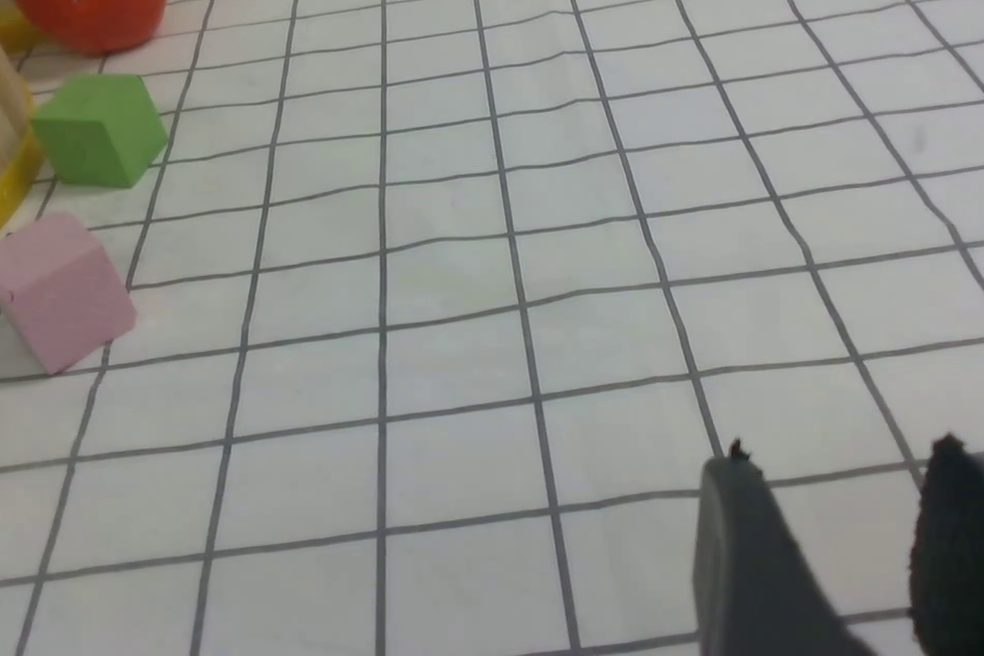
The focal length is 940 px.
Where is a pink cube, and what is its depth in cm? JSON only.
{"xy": [48, 273], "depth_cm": 30.1}
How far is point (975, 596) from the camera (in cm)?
10.4
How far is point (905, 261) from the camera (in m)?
0.303
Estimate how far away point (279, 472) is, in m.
0.276
